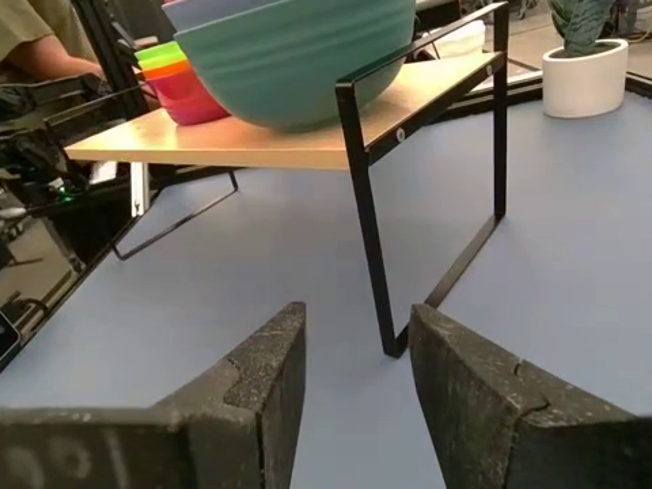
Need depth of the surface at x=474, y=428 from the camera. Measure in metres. 0.071 meters
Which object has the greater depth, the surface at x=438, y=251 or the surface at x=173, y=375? The surface at x=438, y=251
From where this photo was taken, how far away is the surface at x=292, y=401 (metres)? 0.085 meters
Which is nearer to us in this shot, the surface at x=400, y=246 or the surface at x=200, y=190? The surface at x=400, y=246
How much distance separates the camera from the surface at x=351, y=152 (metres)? 0.222 meters
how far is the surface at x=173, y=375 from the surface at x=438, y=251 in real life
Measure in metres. 0.249 meters
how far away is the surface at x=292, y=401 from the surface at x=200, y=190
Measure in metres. 0.673 meters
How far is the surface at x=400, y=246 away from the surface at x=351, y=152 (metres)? 0.212 meters
